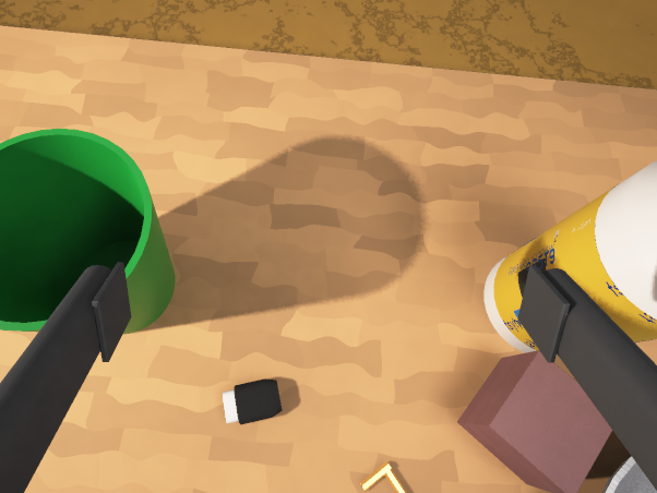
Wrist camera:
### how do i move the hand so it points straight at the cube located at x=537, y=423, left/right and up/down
105 mm to the right, 113 mm down

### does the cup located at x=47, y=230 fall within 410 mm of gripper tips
yes

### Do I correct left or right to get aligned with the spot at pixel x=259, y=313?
left

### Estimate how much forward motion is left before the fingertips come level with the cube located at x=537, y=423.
58 mm

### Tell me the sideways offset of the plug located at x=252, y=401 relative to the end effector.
32 mm to the left

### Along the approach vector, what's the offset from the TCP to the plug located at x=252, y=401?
88 mm

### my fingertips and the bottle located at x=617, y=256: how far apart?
120 mm

